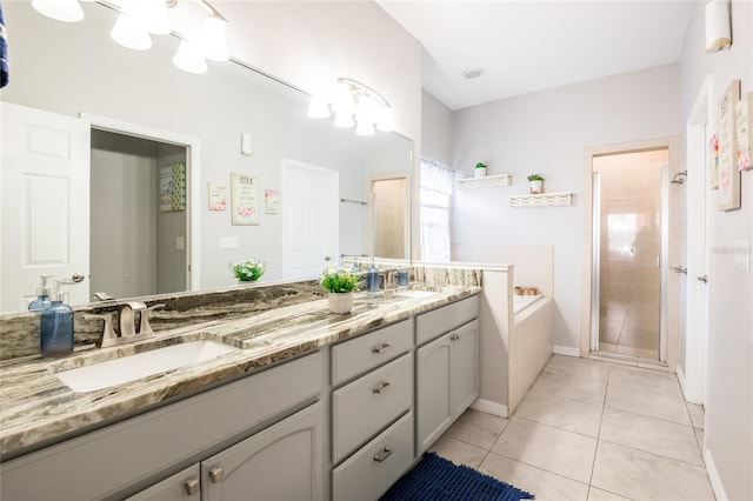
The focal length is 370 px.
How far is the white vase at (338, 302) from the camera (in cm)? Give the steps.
Edge pixels: (327, 303), (353, 303)
Physical size ≈ 11.3 cm
Size in the image = 353 − 327 = 26 px
Depth = focal length × physical size / size in the image = 370 × 11.3 / 26 = 160.8 cm
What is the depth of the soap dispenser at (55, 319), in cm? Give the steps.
Edge pixels: (57, 289), (56, 357)
Physical size ≈ 19.4 cm
Size in the image = √((57 − 56)² + (357 − 289)²) = 68 px
Depth = focal length × physical size / size in the image = 370 × 19.4 / 68 = 105.6 cm
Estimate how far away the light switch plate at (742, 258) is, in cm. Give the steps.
Edge pixels: (745, 240), (745, 271)
Physical size ≈ 11.5 cm
Size in the image = 271 − 240 = 31 px
Depth = focal length × physical size / size in the image = 370 × 11.5 / 31 = 137.3 cm
